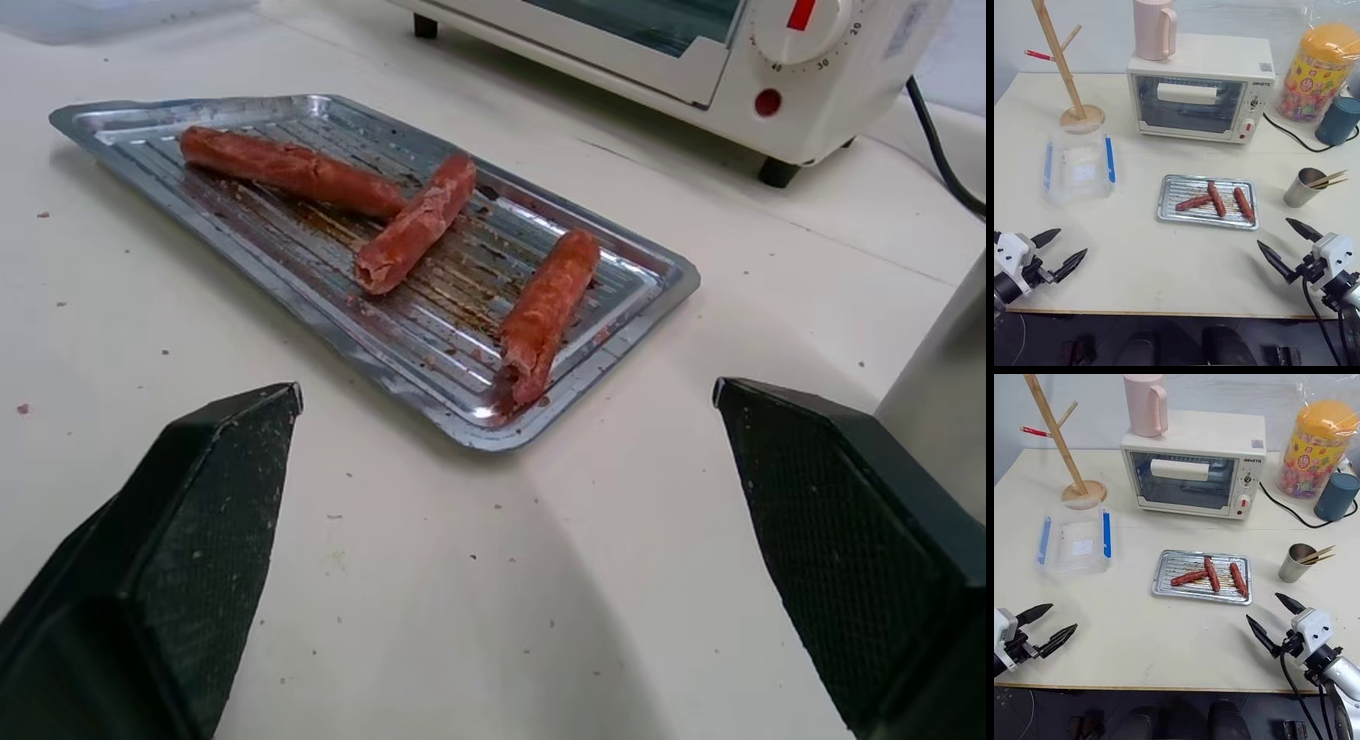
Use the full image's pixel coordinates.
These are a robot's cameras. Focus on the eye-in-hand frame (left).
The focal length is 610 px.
Please tell me the depth of the tray @ <632, 270> as seen from the camera.
0.250 metres
Is point <382, 238> or is point <468, 431> the farther one from the camera?
Point <382, 238>
Tell me which of point <554, 375> and point <493, 710> is more distant from the lens.
Point <554, 375>
